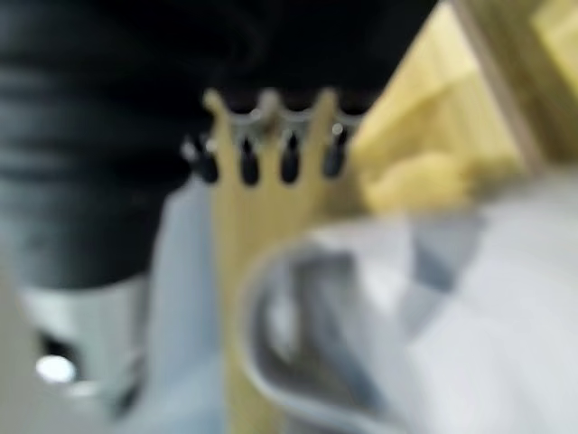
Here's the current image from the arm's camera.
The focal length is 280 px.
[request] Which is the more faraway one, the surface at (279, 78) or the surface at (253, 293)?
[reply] surface at (253, 293)
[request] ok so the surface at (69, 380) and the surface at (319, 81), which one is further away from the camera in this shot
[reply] surface at (69, 380)
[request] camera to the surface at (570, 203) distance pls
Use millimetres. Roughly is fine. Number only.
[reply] 109
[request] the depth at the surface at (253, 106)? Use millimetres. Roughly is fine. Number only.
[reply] 105
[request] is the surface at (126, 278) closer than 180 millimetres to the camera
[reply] yes
